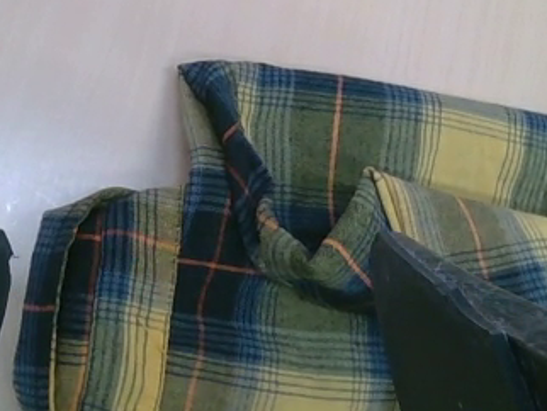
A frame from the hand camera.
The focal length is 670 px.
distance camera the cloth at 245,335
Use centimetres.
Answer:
approximately 27.1 centimetres
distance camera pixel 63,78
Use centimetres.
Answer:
approximately 27.3 centimetres
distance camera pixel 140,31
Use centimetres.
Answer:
approximately 28.6 centimetres
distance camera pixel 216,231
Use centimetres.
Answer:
approximately 26.6 centimetres
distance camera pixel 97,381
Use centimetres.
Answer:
approximately 24.7 centimetres
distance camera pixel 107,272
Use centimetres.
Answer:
approximately 24.8 centimetres
